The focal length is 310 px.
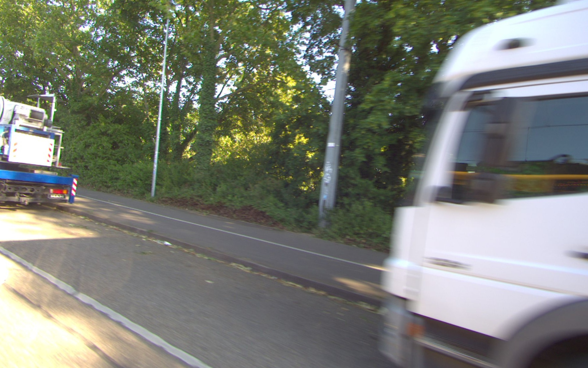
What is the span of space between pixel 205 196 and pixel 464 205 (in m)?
10.9

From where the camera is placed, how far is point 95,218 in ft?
28.5

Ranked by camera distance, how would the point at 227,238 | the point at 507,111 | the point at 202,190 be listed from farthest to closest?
the point at 202,190 → the point at 227,238 → the point at 507,111

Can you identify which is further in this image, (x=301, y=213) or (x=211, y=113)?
(x=211, y=113)

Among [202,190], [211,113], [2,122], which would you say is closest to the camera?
[2,122]

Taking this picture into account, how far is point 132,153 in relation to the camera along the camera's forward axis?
17.5 metres

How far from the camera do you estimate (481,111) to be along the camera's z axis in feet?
7.12

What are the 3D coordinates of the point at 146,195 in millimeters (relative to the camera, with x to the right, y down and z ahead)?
(-6555, 485, 13575)

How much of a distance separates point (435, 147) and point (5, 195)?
12150 millimetres

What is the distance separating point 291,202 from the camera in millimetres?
11356

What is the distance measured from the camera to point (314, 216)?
32.4ft

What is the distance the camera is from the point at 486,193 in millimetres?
1999

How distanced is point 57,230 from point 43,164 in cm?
276

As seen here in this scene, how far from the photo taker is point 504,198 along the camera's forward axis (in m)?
1.92

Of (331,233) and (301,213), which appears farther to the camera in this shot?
(301,213)

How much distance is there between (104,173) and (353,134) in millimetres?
12912

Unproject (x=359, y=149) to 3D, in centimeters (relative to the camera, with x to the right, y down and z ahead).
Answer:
(241, -121, 1133)

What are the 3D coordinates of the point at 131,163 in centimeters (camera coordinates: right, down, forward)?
(-884, -107, 1664)

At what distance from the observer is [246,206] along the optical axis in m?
11.0

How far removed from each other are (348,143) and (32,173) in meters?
9.91

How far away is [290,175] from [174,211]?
5543 millimetres

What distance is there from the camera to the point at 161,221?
9.14 metres
